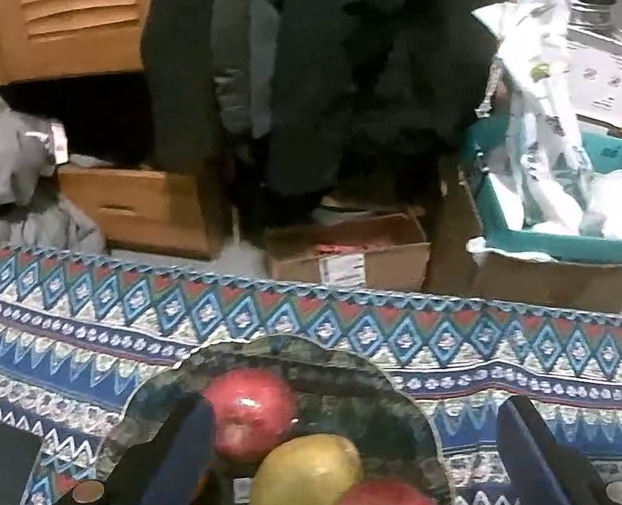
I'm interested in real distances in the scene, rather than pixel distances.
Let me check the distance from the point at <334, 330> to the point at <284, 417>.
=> 11.1 centimetres.
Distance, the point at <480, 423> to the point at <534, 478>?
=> 25.6 centimetres.
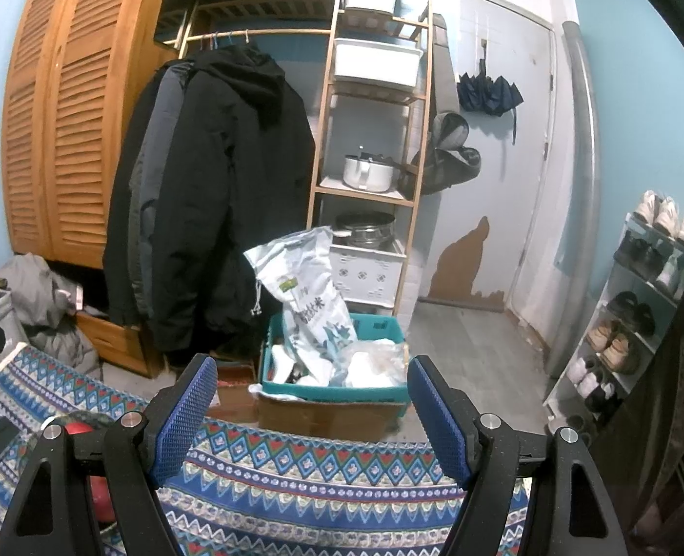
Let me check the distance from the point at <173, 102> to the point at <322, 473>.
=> 81.4 centimetres.
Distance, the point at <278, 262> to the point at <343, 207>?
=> 51.3 centimetres.
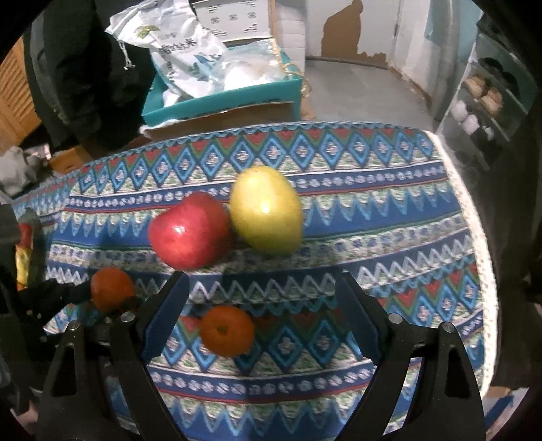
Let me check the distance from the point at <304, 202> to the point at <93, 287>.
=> 23.3 centimetres.
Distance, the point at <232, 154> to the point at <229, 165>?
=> 1.4 centimetres.
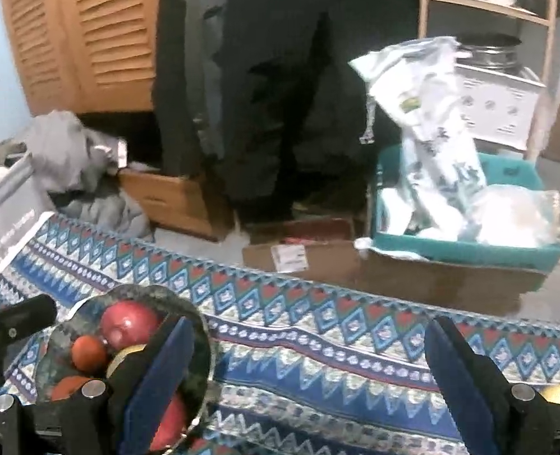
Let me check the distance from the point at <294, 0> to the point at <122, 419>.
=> 57.9 centimetres.
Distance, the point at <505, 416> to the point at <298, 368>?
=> 29.9 centimetres.
